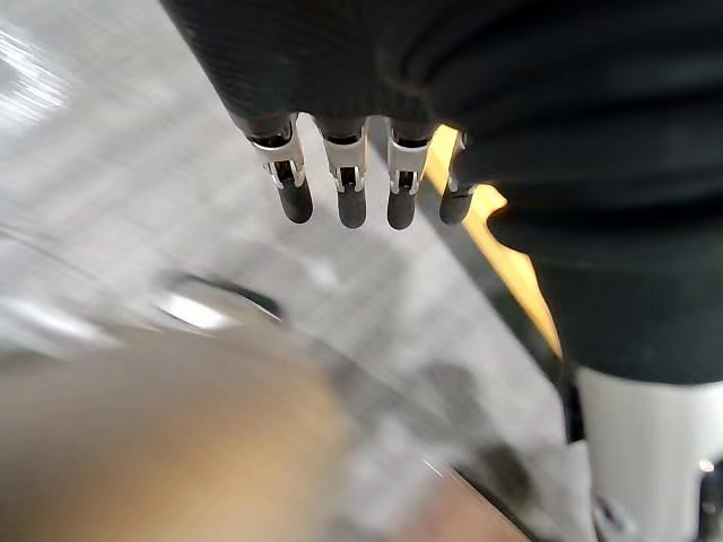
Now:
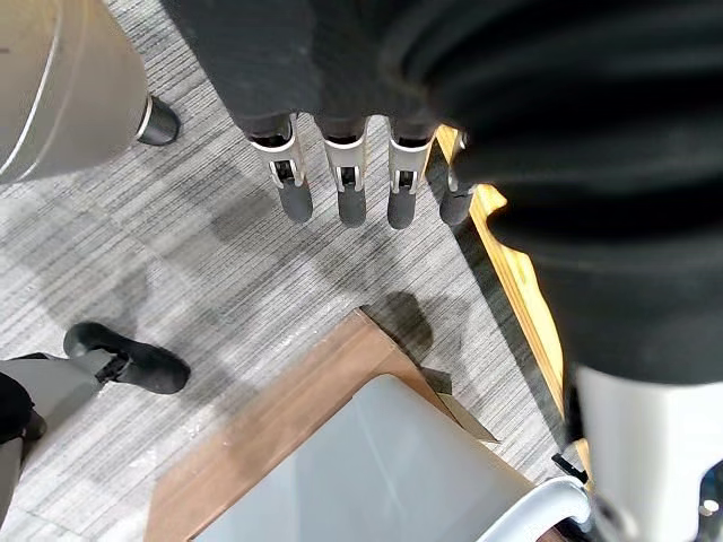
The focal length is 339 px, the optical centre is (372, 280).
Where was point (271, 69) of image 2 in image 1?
on the gripper
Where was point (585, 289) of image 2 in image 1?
on the gripper
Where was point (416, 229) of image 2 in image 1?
[492, 365]
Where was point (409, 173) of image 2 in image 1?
on the gripper
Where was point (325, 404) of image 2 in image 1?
out of view
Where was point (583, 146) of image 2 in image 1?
on the gripper
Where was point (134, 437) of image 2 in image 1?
out of view
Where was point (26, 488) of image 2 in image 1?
out of view
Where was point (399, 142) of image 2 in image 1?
on the gripper
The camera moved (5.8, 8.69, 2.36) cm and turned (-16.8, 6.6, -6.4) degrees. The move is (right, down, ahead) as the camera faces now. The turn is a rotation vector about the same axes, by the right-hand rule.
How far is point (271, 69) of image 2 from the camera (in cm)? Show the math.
Same point in image 1: it moves with the camera, so can't triangulate
Estimated depth ≈ 7.0 cm
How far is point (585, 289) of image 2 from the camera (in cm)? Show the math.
Same point in image 1: it moves with the camera, so can't triangulate
Estimated depth ≈ 5.7 cm
